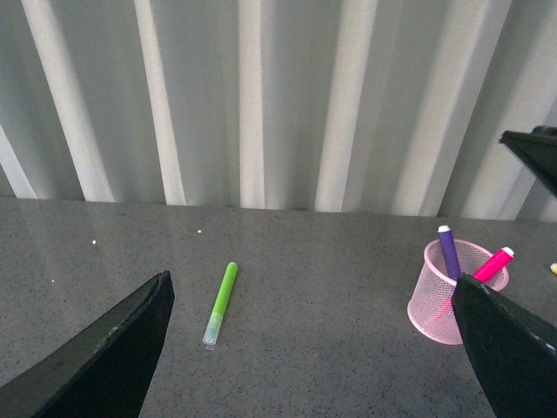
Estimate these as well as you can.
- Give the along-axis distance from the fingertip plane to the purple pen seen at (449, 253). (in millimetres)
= 222
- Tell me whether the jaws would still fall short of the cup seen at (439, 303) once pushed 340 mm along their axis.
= no
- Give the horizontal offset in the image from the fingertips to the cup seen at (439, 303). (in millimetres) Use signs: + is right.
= 176
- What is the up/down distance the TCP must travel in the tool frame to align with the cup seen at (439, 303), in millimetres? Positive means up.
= -215
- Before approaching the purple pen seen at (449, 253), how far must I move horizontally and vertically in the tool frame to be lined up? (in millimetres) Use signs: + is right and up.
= (175, -153)
